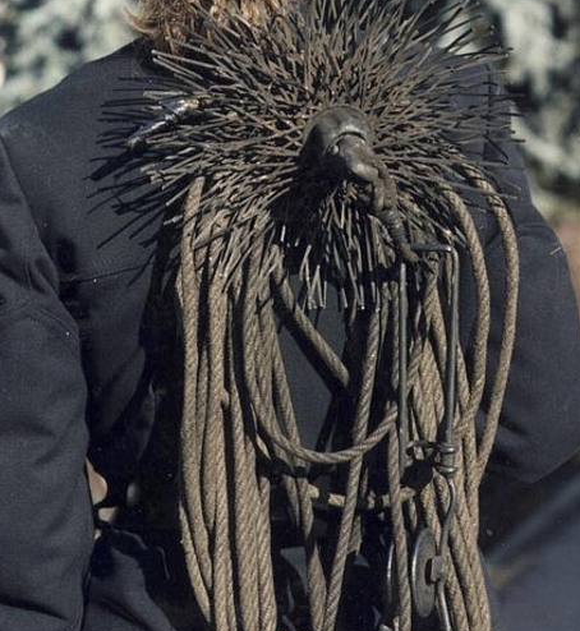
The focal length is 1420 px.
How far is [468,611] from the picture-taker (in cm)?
154

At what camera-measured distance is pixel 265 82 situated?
1503 millimetres

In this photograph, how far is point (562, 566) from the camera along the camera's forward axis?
554 cm

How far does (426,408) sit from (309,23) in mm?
430

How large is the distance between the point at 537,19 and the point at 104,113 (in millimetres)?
5222

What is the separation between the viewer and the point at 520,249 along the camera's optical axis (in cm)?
160

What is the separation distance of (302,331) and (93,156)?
0.31m

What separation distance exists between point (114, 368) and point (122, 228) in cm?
16

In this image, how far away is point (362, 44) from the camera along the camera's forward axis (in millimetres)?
1504

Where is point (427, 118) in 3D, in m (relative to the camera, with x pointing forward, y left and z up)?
(1.54, -0.15, 0.21)

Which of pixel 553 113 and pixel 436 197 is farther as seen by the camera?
pixel 553 113

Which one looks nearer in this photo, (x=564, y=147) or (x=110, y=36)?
(x=110, y=36)

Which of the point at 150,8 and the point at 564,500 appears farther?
the point at 564,500

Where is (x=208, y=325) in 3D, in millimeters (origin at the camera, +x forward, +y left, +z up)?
(1503, 86, -10)

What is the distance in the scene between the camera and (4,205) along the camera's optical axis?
1.56 m

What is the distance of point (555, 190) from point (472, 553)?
24.7ft

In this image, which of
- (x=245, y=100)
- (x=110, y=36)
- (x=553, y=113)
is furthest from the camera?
(x=553, y=113)

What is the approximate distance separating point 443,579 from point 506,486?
401cm

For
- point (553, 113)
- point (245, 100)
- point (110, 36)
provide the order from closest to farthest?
point (245, 100) → point (110, 36) → point (553, 113)

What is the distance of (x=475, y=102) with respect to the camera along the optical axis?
5.25 feet

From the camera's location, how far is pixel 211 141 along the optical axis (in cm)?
150

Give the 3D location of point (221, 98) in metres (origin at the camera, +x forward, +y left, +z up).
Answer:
(1.50, 0.07, 0.23)

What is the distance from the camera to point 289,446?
4.86ft
